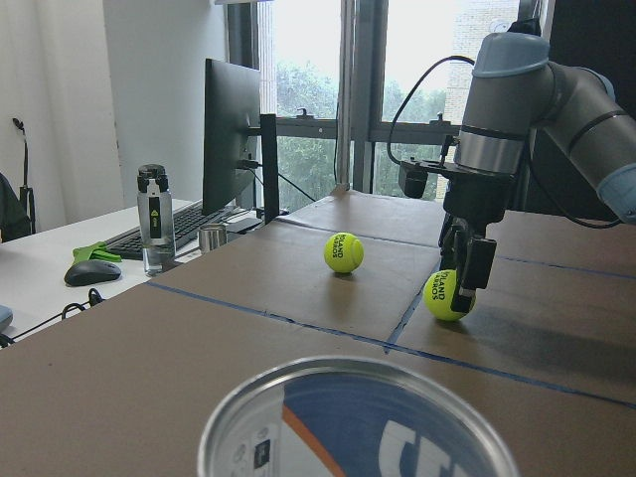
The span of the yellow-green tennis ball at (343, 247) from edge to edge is 7 centimeters.
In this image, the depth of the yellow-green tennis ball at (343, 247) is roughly 77 centimeters.
